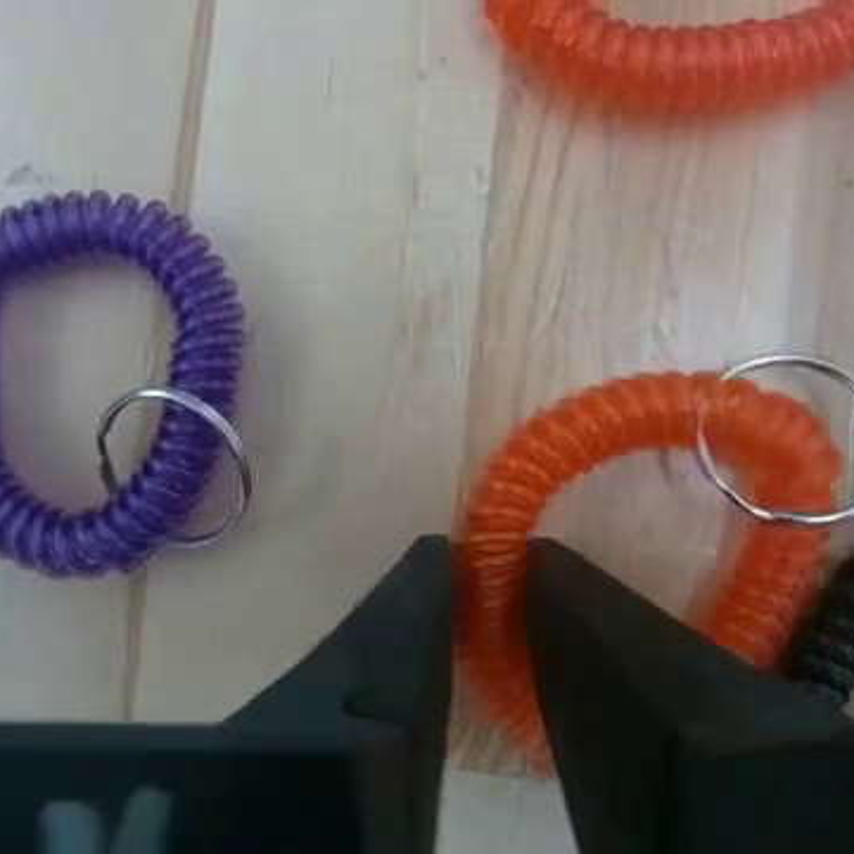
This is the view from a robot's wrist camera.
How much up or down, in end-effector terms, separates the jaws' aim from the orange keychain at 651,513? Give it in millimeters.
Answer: 7mm up
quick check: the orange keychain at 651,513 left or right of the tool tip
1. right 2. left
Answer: 1.
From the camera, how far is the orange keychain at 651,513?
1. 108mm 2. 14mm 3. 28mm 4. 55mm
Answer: 1.
